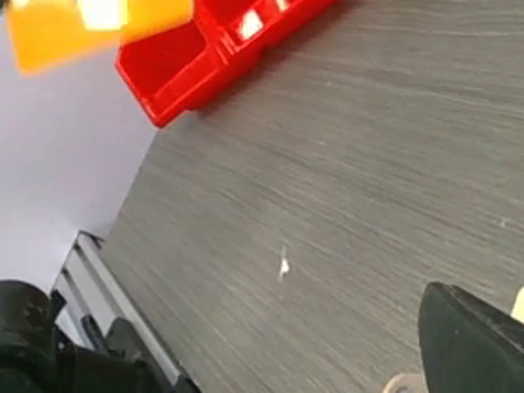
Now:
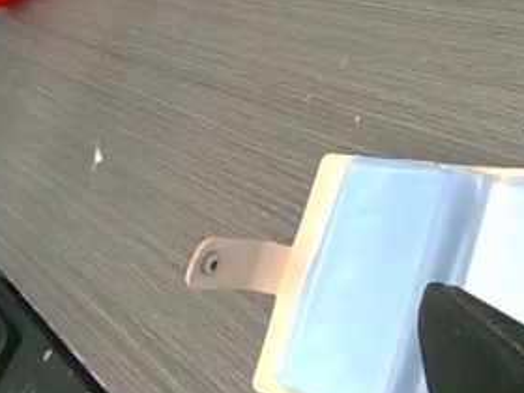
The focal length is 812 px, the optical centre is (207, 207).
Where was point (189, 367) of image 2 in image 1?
out of view
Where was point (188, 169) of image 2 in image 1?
[376, 287]
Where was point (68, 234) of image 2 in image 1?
[253, 343]
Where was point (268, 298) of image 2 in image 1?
out of view
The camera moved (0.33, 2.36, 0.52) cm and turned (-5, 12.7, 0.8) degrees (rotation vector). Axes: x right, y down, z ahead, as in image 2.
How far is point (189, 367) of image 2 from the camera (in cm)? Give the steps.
Match in image 1: out of view, so can't triangulate
Depth by eye ≈ 37.1 cm
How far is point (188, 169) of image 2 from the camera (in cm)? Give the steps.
Match in image 1: (376, 287)
Lens distortion: small
Corrected for the turn = (376, 287) rotated by (5, -12.7, -0.8) degrees = (194, 214)
Disparity in y = 214 - 169 = 45 px
Pixels from centre = 214 - 207 = 7 px
Depth = (focal length · move down - pixels from centre · move ahead) / disparity = (812 · 2.36 - 7 · 0.52) / 45 = (1916.32 - 3.64) / 45 = 1912.68 / 45 = 42.5 cm
